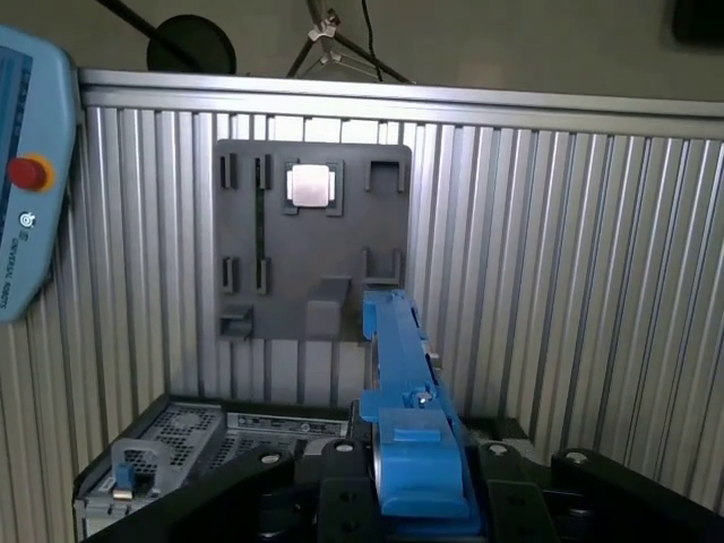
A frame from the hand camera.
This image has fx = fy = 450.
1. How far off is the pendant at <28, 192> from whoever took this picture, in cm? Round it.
45 cm
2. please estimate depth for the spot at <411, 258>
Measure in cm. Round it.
50 cm
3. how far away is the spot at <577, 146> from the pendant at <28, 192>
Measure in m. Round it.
0.57 m
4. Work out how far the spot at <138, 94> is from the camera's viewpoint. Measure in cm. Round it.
46 cm
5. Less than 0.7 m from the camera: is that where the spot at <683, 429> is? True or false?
True
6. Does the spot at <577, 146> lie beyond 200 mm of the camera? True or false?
True
